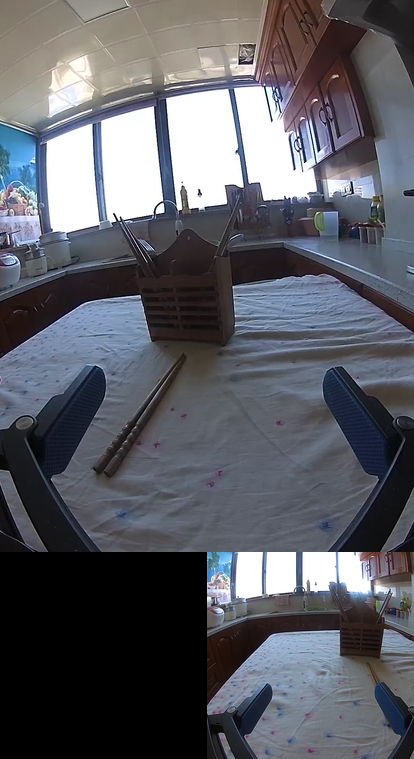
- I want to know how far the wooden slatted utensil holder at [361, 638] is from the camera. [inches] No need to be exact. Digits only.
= 15
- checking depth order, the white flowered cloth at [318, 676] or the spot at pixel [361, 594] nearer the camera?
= white flowered cloth at [318, 676]
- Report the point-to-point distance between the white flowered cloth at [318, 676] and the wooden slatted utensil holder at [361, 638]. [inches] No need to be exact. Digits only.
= 8
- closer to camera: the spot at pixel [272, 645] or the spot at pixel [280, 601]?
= spot at pixel [272, 645]
